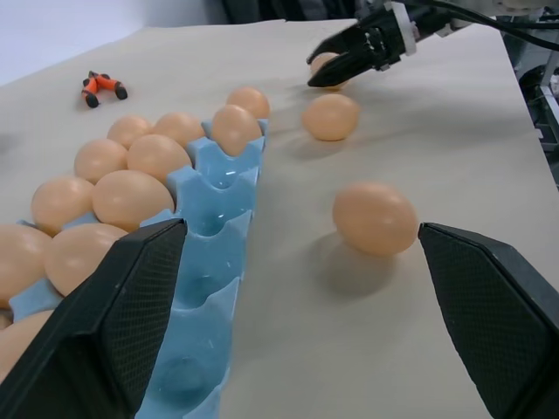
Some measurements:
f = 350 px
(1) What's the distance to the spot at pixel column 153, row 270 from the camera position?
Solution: 7.6 cm.
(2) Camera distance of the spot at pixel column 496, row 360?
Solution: 6.7 cm.
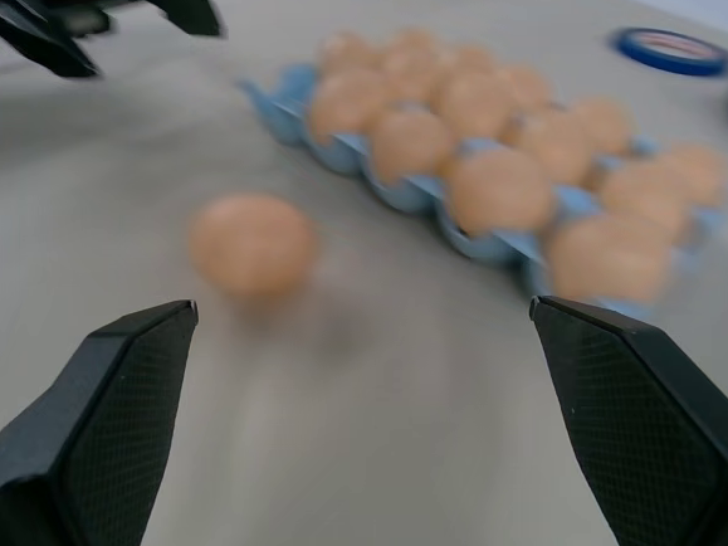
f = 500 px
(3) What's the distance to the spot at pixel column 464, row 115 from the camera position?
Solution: 24.2 cm.
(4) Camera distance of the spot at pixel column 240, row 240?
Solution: 17.6 cm.
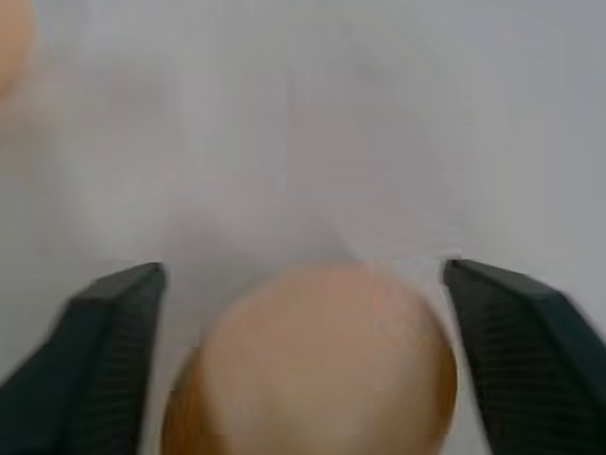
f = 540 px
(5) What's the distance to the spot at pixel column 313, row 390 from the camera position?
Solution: 7.4 cm.
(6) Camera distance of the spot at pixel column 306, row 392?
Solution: 7.4 cm.
